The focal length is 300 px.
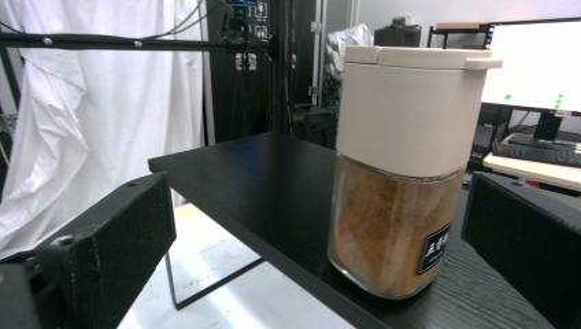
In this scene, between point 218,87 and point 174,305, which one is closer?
point 174,305

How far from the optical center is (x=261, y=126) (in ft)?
7.297

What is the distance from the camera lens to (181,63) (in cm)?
172.0

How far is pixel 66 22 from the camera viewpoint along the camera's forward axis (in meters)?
1.407

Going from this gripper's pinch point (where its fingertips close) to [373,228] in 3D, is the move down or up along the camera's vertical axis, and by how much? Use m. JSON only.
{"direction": "down", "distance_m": 0.026}

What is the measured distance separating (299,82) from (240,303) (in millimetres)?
2185

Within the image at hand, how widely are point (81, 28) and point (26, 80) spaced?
357 mm

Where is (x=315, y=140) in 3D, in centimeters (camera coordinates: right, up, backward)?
(18.5, 16.8, -216.3)

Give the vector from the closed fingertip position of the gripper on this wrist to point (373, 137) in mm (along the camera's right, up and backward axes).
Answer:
(29, 18, -24)

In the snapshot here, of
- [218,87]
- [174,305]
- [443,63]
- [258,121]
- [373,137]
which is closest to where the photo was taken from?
[443,63]

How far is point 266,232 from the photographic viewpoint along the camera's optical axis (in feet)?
0.716

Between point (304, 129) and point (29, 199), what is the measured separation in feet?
5.059

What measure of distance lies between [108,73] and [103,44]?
68.8 cm

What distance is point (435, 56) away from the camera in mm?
114

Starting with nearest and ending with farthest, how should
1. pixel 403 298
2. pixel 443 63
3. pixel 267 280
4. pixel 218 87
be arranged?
pixel 443 63
pixel 403 298
pixel 267 280
pixel 218 87

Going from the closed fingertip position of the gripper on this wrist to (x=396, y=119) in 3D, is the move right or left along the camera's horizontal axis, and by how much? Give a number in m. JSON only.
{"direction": "right", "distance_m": 0.037}

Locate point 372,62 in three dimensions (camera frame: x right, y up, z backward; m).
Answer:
(0.036, 0.044, -0.130)

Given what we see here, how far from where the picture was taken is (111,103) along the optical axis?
1.590 meters

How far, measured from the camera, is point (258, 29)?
79.55 inches

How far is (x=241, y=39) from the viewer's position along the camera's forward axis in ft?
4.028

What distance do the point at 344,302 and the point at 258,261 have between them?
370 mm

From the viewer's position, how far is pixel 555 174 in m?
0.999

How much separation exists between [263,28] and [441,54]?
2.140 meters

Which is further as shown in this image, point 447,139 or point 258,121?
point 258,121

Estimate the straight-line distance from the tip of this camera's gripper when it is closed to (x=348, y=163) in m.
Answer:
0.046

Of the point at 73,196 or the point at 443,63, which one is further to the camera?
the point at 73,196

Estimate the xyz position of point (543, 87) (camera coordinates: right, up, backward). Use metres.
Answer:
(1.041, 0.316, -1.216)
